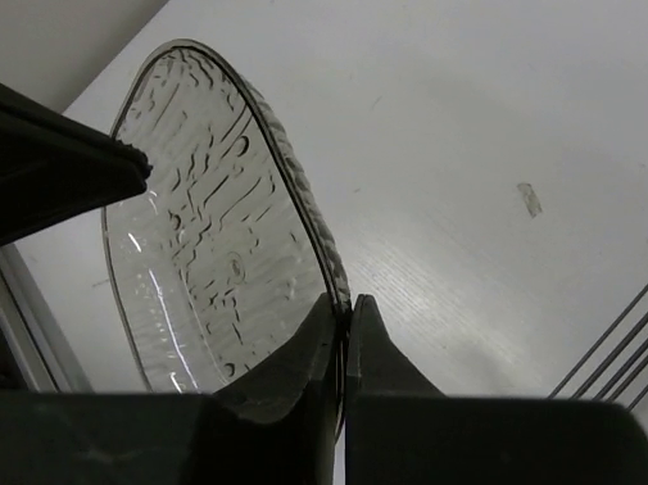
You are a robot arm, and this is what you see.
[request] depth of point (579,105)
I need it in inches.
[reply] Approx. 15.2 inches.
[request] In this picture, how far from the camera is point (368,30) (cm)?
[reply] Approx. 51.0 centimeters.
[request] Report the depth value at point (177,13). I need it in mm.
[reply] Approx. 656 millimeters.
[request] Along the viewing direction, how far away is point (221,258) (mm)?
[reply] Approx. 199 millimeters.
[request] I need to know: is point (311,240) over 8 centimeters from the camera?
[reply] Yes.
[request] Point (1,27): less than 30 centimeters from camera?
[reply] No.
